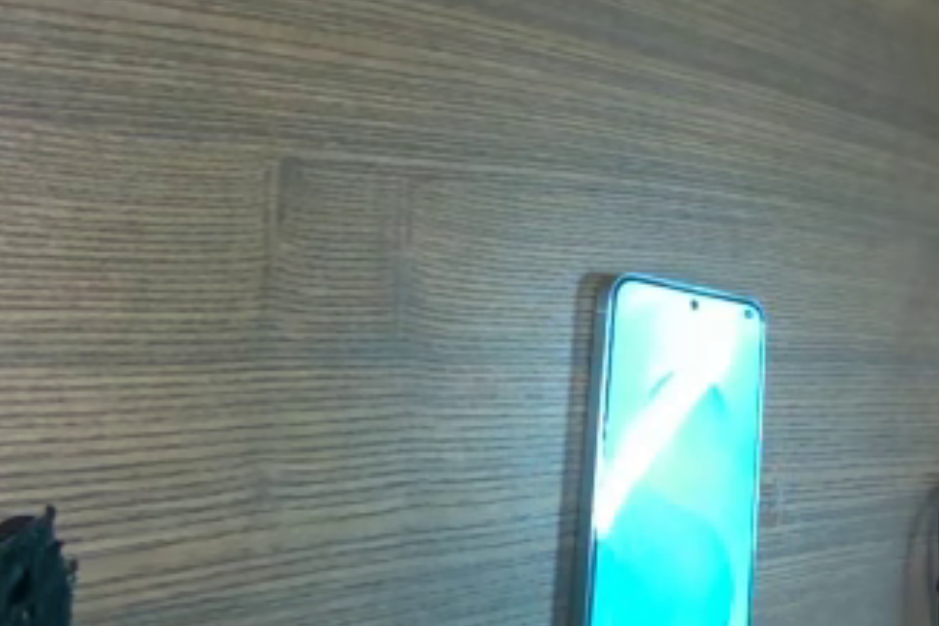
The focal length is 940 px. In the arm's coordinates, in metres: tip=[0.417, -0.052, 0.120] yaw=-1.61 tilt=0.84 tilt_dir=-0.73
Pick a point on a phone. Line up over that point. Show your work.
Phone: pixel (679, 352)
Where the gripper would land: (151, 469)
Offset right in the picture: about 0.155 m
Offset up in the picture: about 0.031 m
Picture right, in the arm's axes = (cos(yaw), sin(yaw)) = (cos(-1.61), sin(-1.61)) = (-0.039, -0.999)
Picture up, in the arm's axes = (-sin(yaw), cos(yaw)) = (0.999, -0.039)
Move = offset right * picture right + offset up * picture up = 0.155 * (-0.039, -0.999) + 0.031 * (0.999, -0.039) = (0.025, -0.156) m
Goal = tip + move = (0.417, -0.052) + (0.025, -0.156) = (0.442, -0.208) m
Length of the move = sqrt(0.025^2 + (-0.156)^2) = 0.158 m
Lined up already (within 0.02 m)? 0.158 >= 0.02, so no
